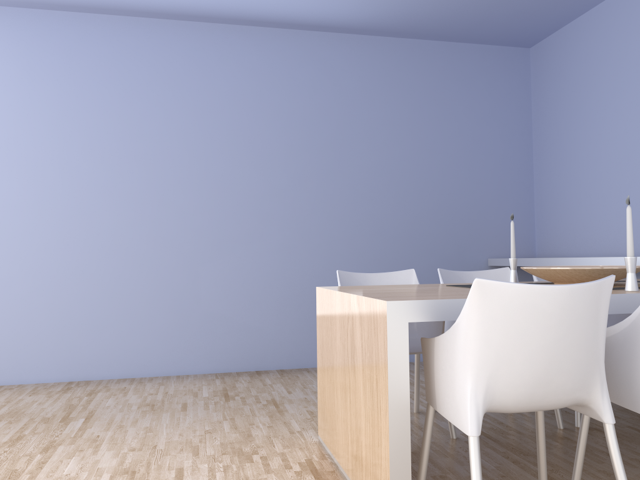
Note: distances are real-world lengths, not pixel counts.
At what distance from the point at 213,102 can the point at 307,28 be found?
97cm

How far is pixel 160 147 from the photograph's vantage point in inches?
164

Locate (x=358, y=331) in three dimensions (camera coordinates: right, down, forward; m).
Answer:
(0.14, 0.33, 1.97)

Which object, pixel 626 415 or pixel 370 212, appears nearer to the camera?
pixel 626 415

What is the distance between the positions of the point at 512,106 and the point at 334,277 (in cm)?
218

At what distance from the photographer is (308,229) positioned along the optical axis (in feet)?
14.4

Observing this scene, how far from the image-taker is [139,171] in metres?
4.14

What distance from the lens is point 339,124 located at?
449 cm

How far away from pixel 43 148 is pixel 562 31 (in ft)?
13.5

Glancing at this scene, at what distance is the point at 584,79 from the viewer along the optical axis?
4225mm

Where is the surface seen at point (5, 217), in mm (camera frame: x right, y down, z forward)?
(-2228, -157, 3925)

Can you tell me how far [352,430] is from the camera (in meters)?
2.06

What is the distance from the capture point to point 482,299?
1.49m

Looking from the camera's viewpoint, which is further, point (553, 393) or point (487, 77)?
point (487, 77)

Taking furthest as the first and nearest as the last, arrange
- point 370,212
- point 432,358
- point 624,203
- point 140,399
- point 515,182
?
1. point 515,182
2. point 370,212
3. point 624,203
4. point 140,399
5. point 432,358

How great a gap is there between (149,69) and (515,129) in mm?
3088

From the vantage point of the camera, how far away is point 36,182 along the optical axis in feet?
13.1

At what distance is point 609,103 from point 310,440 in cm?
317

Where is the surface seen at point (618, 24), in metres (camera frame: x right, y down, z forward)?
(2.09, -1.51, 3.89)

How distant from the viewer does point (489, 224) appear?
4.75 meters

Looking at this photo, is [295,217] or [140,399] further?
[295,217]

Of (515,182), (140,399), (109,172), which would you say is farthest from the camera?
(515,182)

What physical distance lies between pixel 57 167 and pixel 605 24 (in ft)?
13.4
